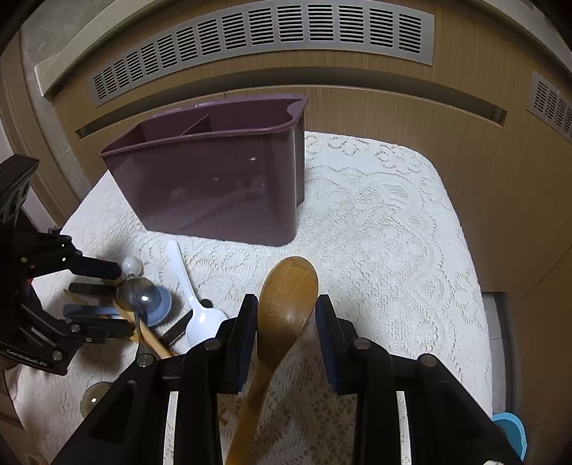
### Which is the more distant of the wooden spoon located at x=287, y=290 and the white plastic spoon located at x=202, y=323?
the white plastic spoon

### Which is the more distant of the spot at pixel x=143, y=328 and the spot at pixel x=452, y=88?
the spot at pixel x=452, y=88

### Which is the more distant of the purple caddy located at x=213, y=182 and the spot at pixel x=183, y=138?
the purple caddy located at x=213, y=182

